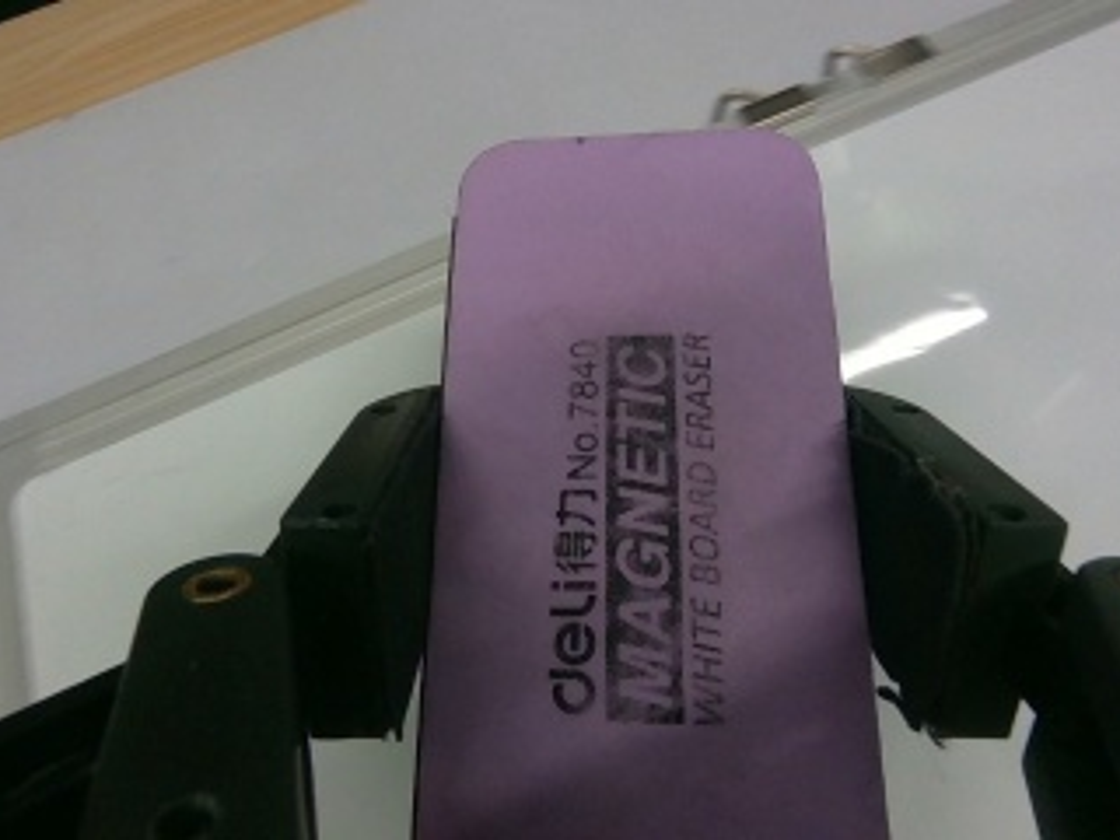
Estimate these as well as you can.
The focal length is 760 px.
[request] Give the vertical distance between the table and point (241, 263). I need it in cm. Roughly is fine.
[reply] Approx. 0 cm
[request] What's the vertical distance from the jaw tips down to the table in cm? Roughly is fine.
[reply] Approx. 5 cm
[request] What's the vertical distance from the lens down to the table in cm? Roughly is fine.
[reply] Approx. 15 cm
